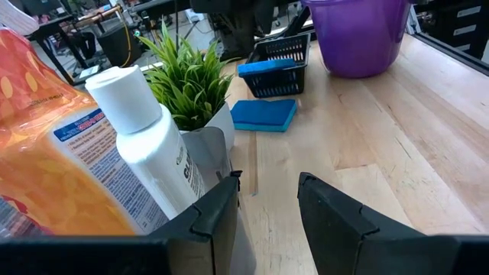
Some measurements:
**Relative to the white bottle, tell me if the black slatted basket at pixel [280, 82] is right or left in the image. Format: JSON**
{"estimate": "right"}

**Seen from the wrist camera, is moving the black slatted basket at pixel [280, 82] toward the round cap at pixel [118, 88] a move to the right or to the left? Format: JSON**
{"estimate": "left"}

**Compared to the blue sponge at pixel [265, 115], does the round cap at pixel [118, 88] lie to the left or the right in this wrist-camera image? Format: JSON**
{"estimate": "left"}

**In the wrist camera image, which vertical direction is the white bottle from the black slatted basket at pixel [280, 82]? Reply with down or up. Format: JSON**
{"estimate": "down"}

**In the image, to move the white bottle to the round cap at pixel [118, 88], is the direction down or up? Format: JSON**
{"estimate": "up"}

